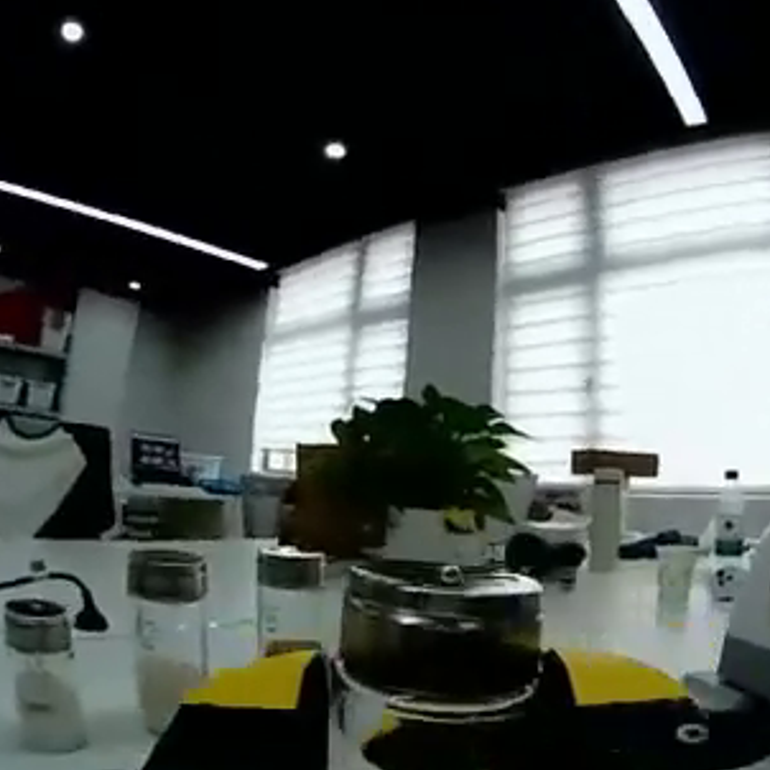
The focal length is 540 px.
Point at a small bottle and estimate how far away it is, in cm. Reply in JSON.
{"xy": [164, 577], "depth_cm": 29.1}
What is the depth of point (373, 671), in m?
0.098
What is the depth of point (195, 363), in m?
5.112
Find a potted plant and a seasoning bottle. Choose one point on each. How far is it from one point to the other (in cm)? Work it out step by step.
Potted plant: pixel (419, 462), depth ≈ 99.2 cm
Seasoning bottle: pixel (34, 620), depth ≈ 22.6 cm
Gap in the image plane ≈ 19.7 cm
Depth gap = 99.2 - 22.6 = 76.6 cm
Straight-line distance = √(gap in the image plane² + depth gap²) = √(19.7² + 76.6²) = 79.1 cm
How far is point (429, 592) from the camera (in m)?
0.101
